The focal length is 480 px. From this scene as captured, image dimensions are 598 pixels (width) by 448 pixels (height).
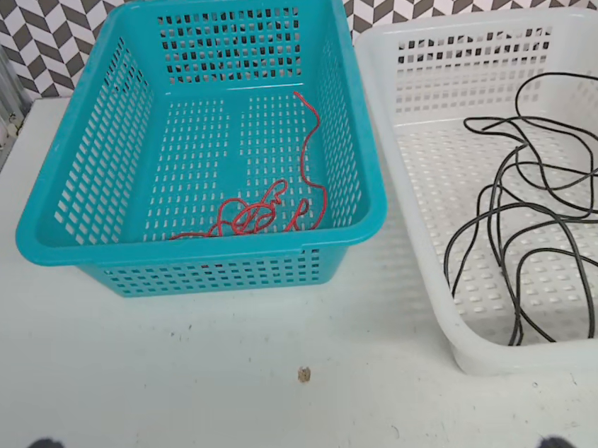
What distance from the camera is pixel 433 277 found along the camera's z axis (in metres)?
0.295

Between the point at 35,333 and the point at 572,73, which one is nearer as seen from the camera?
the point at 35,333

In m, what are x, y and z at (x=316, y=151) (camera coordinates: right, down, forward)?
(0.021, -0.076, 0.528)

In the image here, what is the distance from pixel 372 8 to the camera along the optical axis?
592mm

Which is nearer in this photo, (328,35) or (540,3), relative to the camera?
(328,35)

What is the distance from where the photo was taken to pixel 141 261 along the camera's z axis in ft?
1.103

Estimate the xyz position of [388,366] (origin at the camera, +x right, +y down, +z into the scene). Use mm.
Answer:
(70, 103, 386)

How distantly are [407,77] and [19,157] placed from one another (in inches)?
18.31

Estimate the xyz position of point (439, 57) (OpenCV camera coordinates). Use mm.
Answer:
(154, -171, 513)

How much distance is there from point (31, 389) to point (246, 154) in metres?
0.295

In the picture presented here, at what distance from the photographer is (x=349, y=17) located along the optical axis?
0.595m

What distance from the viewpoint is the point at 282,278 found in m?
0.412

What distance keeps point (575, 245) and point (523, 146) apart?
12.4 cm

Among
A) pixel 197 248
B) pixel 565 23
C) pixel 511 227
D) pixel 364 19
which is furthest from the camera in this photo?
pixel 364 19

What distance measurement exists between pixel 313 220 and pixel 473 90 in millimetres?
234

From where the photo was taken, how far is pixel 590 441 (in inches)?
13.49

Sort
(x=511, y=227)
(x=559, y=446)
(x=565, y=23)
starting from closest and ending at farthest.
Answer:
(x=559, y=446), (x=511, y=227), (x=565, y=23)

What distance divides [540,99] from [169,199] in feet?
1.406

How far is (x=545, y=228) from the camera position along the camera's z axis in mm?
451

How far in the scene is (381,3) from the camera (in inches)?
23.17

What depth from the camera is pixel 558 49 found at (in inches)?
20.56

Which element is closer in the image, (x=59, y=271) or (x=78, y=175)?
(x=78, y=175)

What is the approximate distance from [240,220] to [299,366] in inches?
5.97
